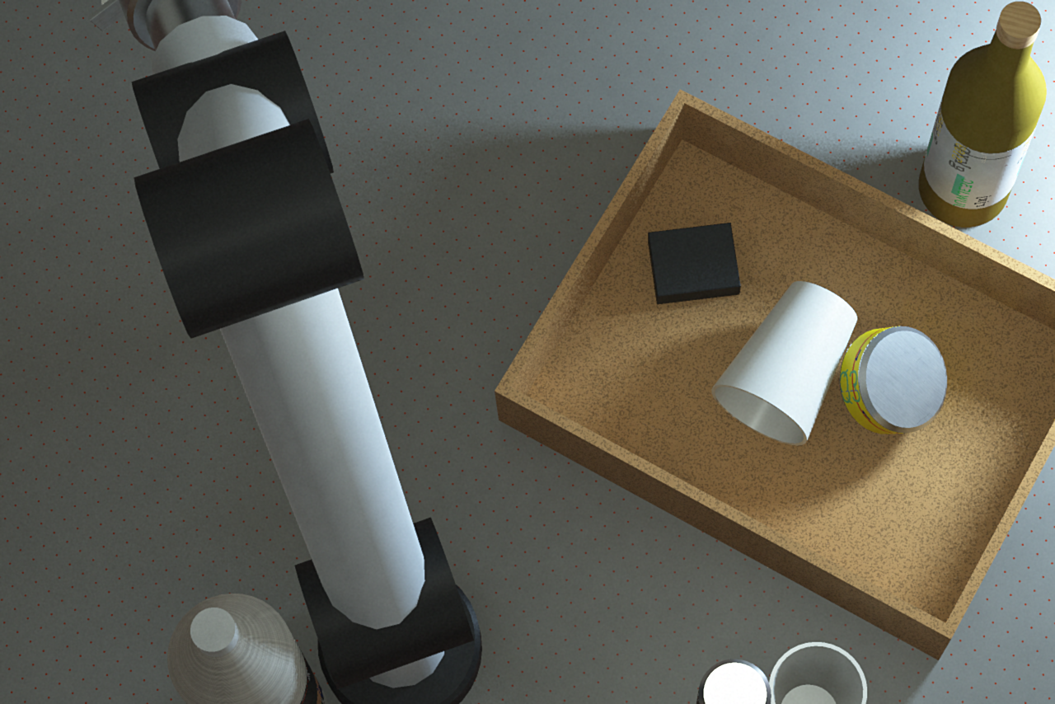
Query: How far into the scene is the surface at (18, 631), counting from the camera (meters)? Tell me briefly.
Result: Roughly 1.94 m from the viewpoint.
Query: Compared with the bottle seen at (239, 655), is the surface at (716, 303) closer to the camera? Yes or no?
Result: No
Query: What is the depth value of the surface at (778, 275) (meters)? Tell me briefly.
Result: 2.02 m, roughly.
Query: i need the depth for the can seen at (893, 380)
Measure in meters. Tell me briefly.
Result: The depth is 1.93 m.
Query: Quick one: the surface at (528, 383) or the surface at (245, 614), which is farther out from the camera? Tell me briefly.
Result: I'd go with the surface at (528, 383).
